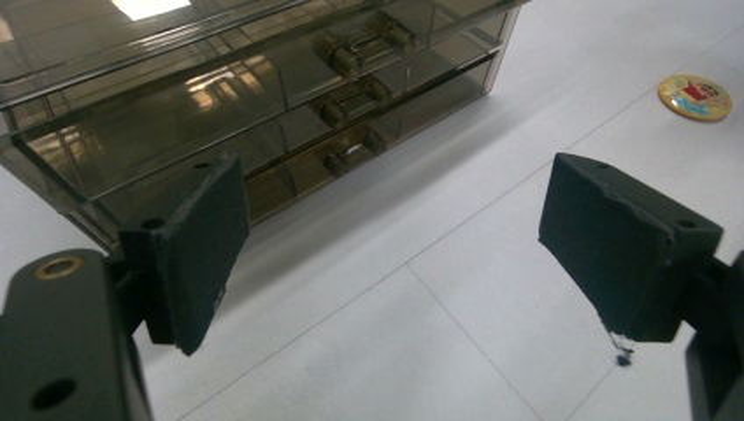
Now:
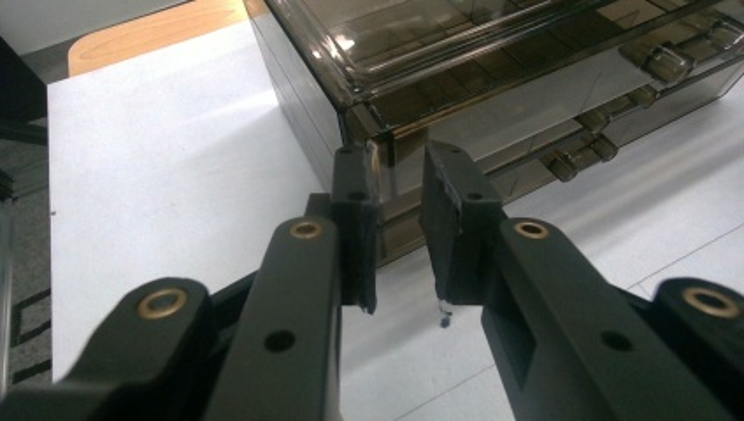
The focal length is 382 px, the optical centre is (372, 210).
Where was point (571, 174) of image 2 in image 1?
[343, 170]
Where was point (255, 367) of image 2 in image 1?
on the gripper
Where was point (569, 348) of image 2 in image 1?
on the gripper
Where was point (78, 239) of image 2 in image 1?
out of view
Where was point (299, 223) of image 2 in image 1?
on the gripper
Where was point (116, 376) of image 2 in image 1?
on the gripper
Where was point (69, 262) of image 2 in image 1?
out of view
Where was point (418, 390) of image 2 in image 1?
[190, 393]
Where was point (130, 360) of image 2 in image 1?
on the gripper
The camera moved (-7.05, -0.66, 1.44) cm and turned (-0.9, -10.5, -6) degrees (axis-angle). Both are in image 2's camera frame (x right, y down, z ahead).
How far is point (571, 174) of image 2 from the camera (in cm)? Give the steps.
Match in image 1: (343, 170)
Lens distortion: small
With the camera's turn undone = (343, 170) rotated by (0.9, 10.5, 6) degrees = (418, 165)
Disparity in x = 418 − 571 = -153 px
Pixels from centre = 418 − 372 = 46 px
Depth = (focal length × move right − pixels from centre × move ahead) ÷ disparity = (382 × (-7.05) − 46 × 1.44) ÷ (-153) = (-2693.1 − 66.24) ÷ (-153) = -2759.34 ÷ (-153) = 18.0 cm
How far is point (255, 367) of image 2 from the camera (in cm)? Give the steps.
Match in image 1: it moves with the camera, so can't triangulate
Depth ≈ 4.8 cm
